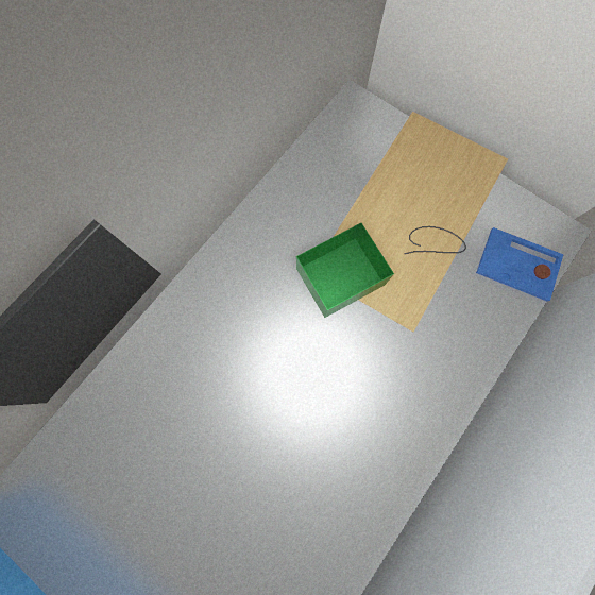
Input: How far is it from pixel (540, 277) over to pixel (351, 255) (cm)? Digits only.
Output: 54.3
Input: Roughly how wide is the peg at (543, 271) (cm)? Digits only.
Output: 4.4
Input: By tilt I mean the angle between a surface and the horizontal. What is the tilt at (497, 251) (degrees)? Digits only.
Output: 0
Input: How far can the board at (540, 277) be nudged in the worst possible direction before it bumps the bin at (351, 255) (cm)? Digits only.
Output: 27.2
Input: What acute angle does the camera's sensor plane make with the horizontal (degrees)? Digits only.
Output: 13
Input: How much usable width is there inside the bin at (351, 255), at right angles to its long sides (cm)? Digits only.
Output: 16.4
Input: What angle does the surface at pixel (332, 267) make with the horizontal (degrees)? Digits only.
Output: 0
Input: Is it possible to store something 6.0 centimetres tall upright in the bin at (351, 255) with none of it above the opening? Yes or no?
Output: Yes.
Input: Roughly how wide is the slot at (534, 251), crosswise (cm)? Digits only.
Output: 2.5
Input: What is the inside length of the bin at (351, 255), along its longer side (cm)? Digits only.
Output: 19.9
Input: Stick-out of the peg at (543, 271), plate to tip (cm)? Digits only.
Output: 0.8
